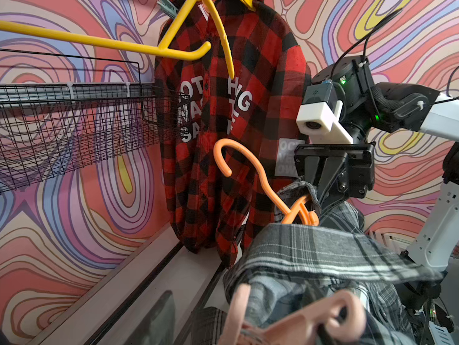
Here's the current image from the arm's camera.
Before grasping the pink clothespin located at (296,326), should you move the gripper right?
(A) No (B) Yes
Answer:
B
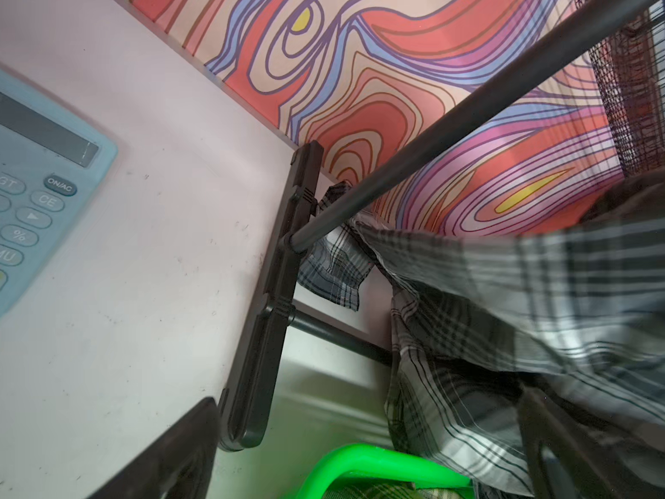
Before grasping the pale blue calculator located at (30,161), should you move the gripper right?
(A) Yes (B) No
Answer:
B
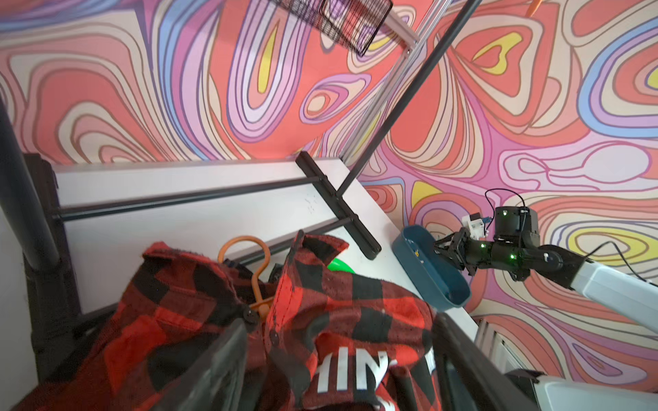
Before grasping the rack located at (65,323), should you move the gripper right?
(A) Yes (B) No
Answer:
B
